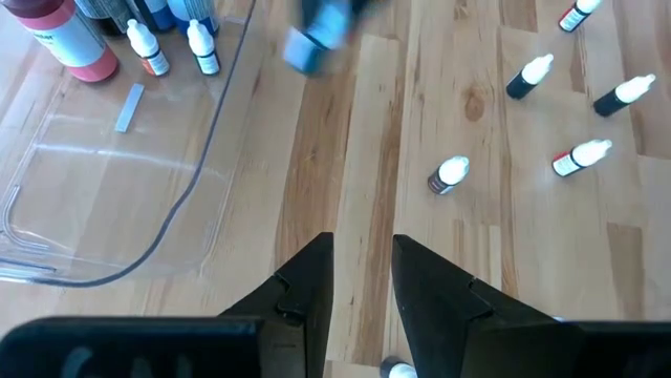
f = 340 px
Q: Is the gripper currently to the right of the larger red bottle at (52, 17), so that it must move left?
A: yes
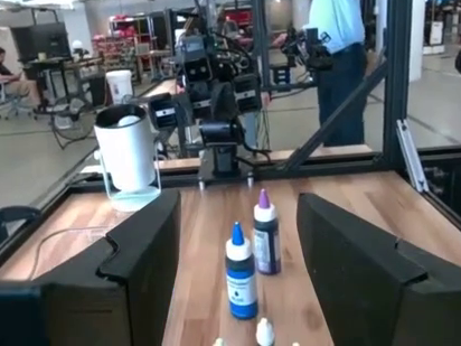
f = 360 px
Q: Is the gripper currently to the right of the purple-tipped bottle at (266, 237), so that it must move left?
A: no
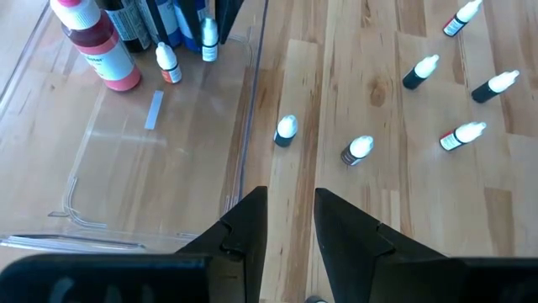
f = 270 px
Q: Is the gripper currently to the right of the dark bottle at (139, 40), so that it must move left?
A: yes
